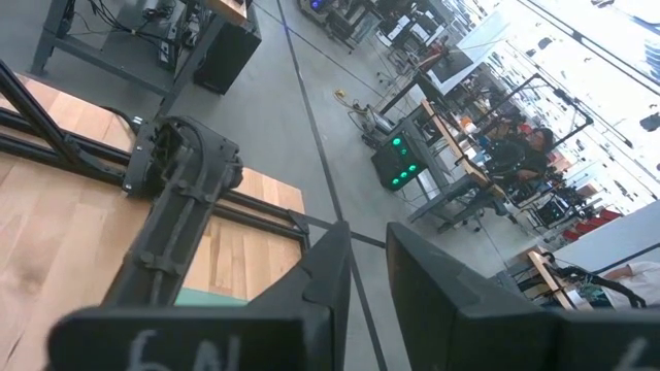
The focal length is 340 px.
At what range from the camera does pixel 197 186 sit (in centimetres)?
27.9

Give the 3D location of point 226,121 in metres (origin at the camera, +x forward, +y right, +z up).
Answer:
(2.644, -0.823, 0.499)

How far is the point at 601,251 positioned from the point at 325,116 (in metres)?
3.272

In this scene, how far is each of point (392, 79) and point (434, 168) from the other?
2.317m

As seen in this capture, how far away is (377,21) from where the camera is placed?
5574 mm

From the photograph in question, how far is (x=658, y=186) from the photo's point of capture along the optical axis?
364.2cm

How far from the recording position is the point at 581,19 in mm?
4339

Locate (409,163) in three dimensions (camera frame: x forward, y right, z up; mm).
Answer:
(3739, 892, 231)

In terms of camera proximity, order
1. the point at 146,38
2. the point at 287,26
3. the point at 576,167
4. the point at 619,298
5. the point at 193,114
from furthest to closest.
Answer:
the point at 287,26
the point at 576,167
the point at 619,298
the point at 193,114
the point at 146,38

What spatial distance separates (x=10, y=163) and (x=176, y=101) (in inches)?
79.67

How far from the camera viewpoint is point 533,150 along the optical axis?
3.781 m

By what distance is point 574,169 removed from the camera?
4066 mm

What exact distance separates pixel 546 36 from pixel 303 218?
5224 millimetres

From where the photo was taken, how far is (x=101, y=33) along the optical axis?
1830 millimetres

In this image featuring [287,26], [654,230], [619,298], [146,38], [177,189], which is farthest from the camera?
[287,26]

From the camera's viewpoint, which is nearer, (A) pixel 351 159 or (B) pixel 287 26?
(A) pixel 351 159

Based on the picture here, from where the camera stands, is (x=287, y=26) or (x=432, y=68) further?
(x=287, y=26)

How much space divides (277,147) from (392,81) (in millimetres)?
3102

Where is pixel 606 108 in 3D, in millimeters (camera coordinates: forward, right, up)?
(4051, 3395, 923)

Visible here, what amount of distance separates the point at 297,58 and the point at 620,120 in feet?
13.550

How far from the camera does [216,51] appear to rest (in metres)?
2.435

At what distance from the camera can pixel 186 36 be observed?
89.22 inches

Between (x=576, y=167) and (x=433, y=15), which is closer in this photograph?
(x=576, y=167)
